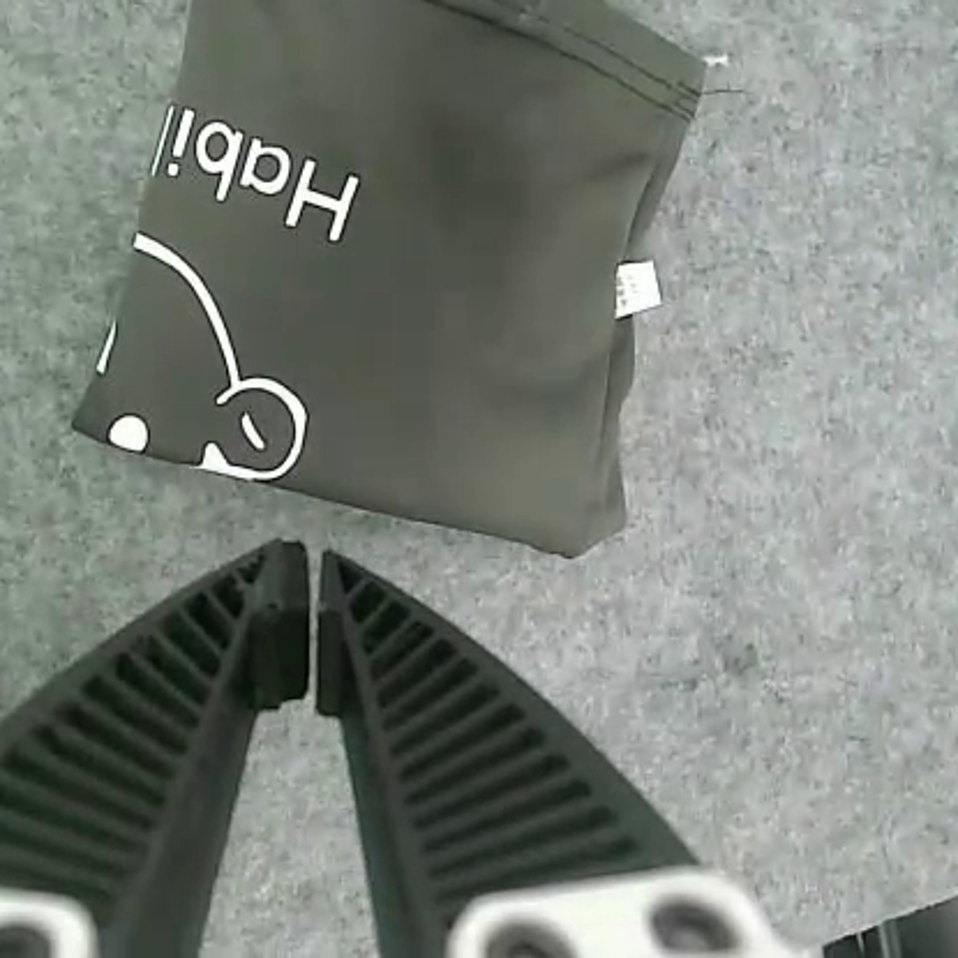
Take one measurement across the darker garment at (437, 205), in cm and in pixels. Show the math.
Actual size ≈ 14.1 cm
Edges: (159, 140), (637, 253)
Apparent size = √((637 - 159)² + (253 - 140)²) = 491 px
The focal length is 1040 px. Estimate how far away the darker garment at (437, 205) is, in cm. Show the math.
Distance from the camera = focal length × actual size / apparent size = 1040 × 14.1 / 491 = 29.9 cm
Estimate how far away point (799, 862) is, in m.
0.348
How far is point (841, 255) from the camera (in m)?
0.357
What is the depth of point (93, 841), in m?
0.086
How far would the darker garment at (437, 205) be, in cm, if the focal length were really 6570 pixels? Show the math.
Distance from the camera = focal length × actual size / apparent size = 6570 × 14.1 / 491 = 188.7 cm
